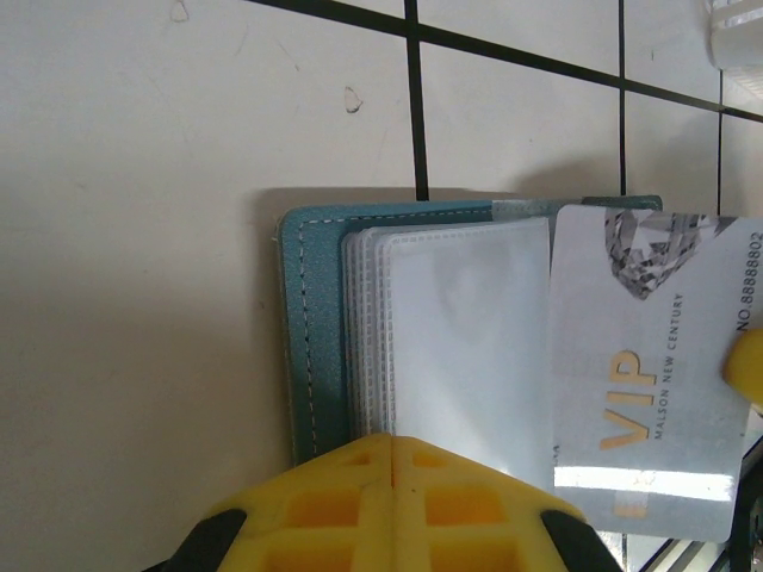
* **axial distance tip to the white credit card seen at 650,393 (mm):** 31
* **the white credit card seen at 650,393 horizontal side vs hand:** right
